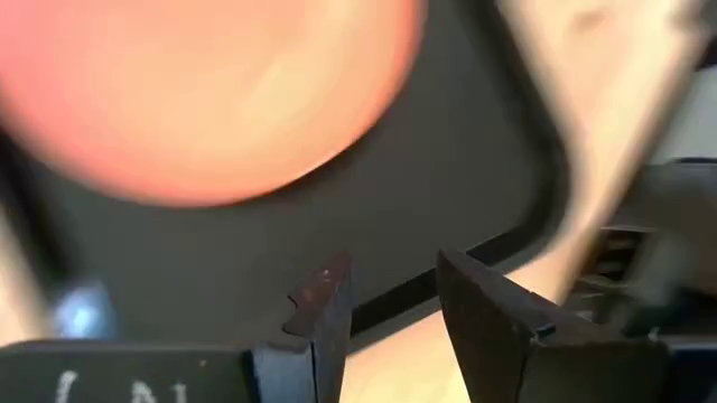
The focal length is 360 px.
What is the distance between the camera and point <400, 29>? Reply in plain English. From where the picture was taken, point <400, 29> is about 25.5 cm away.
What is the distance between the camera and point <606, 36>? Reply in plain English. From where the picture was taken, point <606, 36> is about 29.1 cm away.
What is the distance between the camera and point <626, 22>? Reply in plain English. From where the picture was taken, point <626, 22> is about 29.3 cm away.
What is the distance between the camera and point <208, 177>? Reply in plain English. From where the picture was taken, point <208, 177> is about 23.8 cm away.
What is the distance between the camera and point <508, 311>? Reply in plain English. From where the picture was taken, point <508, 311> is about 6.5 cm away.
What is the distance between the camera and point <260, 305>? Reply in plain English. From where the picture was taken, point <260, 305> is about 24.6 cm away.
